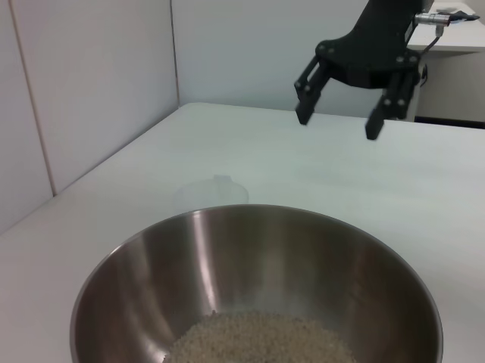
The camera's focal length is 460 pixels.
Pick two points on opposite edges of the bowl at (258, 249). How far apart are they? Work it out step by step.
Real size ≈ 21.5 cm
Opposite edges: (84, 283), (423, 283)
Size in pixels = 423 - 84 = 339 px
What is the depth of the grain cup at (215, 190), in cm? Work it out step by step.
Real size ≈ 9.0 cm
Opposite edges: (173, 197), (243, 187)
Size in pixels = √((243 - 173)² + (197 - 187)²) = 71 px
Depth = focal length · real size / size in pixels = 460 · 9.0 / 71 = 58.3 cm
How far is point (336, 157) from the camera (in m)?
0.667
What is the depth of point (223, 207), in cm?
39.4
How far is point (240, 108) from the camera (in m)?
0.866
